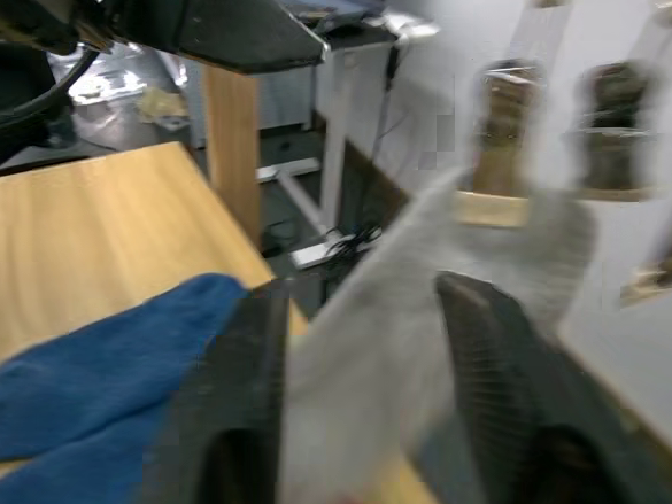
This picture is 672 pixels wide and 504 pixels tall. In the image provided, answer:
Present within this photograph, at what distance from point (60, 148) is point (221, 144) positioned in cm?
81.9

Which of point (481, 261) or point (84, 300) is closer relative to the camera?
point (481, 261)

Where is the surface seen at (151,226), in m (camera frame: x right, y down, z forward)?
(-0.162, -0.022, 0.387)

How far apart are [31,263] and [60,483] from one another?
18.7 centimetres

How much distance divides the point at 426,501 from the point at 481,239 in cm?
19.0

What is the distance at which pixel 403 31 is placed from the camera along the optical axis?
3.363 feet

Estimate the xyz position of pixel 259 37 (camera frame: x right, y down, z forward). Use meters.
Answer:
(-0.025, -0.069, 0.141)

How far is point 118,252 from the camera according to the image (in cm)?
36.0

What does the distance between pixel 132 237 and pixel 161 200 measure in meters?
0.055

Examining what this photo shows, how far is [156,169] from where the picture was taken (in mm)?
452

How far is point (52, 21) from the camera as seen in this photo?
0.115 m

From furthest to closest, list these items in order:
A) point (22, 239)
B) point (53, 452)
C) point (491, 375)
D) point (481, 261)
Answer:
point (22, 239) → point (53, 452) → point (481, 261) → point (491, 375)

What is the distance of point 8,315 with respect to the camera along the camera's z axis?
1.006 feet

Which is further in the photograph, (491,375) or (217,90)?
(217,90)

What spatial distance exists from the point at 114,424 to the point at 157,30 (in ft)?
0.721

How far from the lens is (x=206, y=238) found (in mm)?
382

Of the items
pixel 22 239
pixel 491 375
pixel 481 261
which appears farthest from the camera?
pixel 22 239

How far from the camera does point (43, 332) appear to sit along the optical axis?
0.985ft

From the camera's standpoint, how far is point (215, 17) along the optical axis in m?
0.141

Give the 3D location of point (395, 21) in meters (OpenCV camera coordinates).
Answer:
(0.147, -0.570, 1.091)

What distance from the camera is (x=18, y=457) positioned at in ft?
0.792

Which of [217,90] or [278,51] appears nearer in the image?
[278,51]

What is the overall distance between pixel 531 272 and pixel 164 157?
17.00 inches
